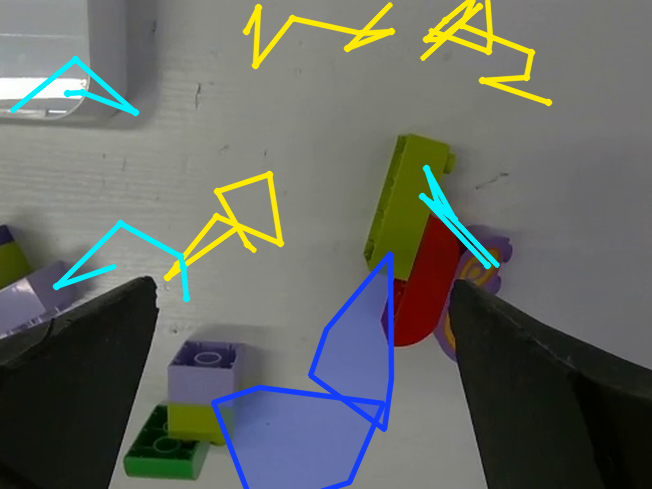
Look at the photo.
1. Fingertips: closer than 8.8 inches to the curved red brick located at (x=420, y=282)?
Yes
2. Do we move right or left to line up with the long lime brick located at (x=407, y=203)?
right
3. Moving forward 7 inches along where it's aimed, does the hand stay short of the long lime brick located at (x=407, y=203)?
No
